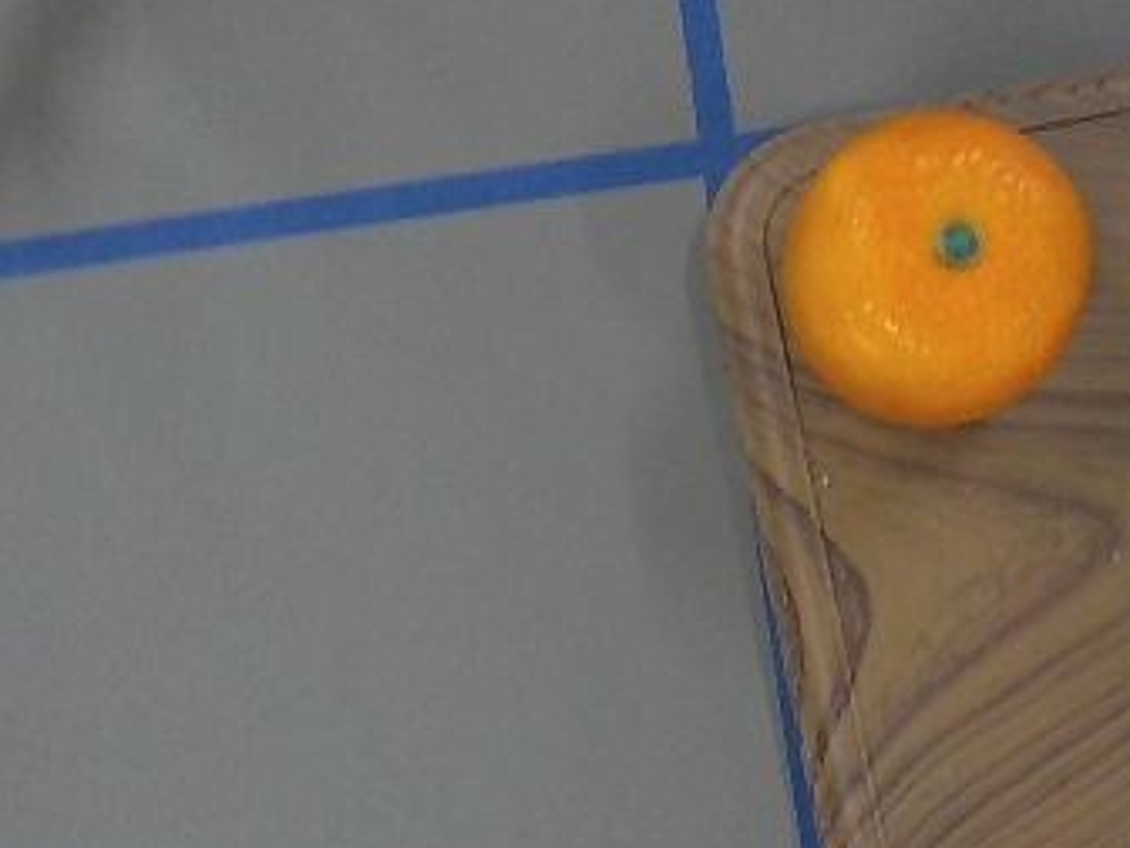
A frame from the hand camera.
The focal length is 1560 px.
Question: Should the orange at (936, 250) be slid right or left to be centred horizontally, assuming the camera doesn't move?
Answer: left

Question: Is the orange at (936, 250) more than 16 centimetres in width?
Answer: No.

